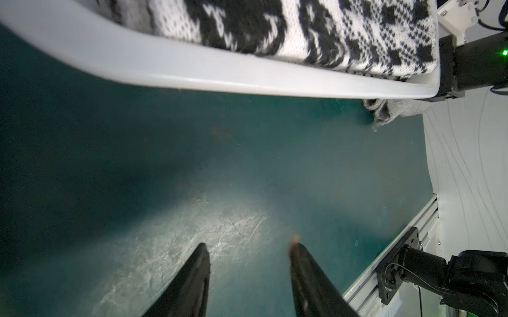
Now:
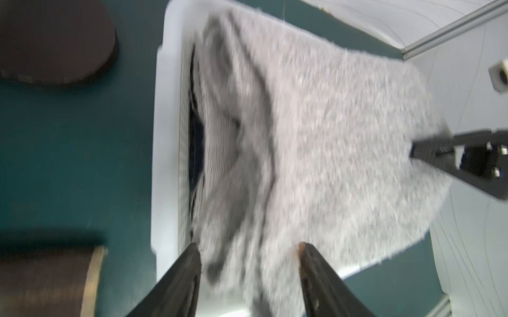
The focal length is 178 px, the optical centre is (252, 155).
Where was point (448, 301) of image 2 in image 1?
[435, 199]
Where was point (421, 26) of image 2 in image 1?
out of view
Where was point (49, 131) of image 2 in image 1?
out of view
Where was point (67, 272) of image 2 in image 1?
out of view
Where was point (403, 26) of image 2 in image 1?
out of view
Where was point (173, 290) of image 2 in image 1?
on the gripper
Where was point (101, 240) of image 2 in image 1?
out of view
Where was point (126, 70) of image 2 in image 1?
out of view
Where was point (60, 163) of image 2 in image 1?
out of view
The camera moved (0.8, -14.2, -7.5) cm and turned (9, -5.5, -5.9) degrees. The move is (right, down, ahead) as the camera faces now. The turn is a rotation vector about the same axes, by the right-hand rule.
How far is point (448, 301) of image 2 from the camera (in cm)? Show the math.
In image 1: (435, 199)
Lens distortion: small, but non-square pixels can throw off triangulation
Estimated depth ~ 53.1 cm
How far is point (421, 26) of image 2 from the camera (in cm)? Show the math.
In image 1: out of view, so can't triangulate
Estimated depth ~ 49.1 cm
